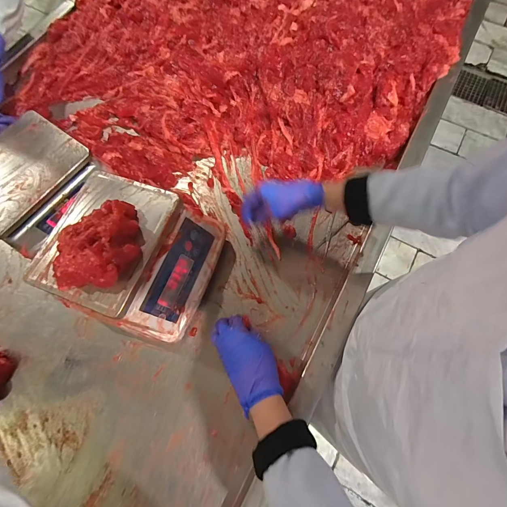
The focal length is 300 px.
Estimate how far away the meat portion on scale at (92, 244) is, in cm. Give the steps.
Endpoints: (108, 199), (108, 290)
True size ≈ 13.2 cm
Size in the image = 290 − 199 = 91 px
Distance = focal length × true size / size in the image = 300 × 13.2 / 91 = 43.5 cm
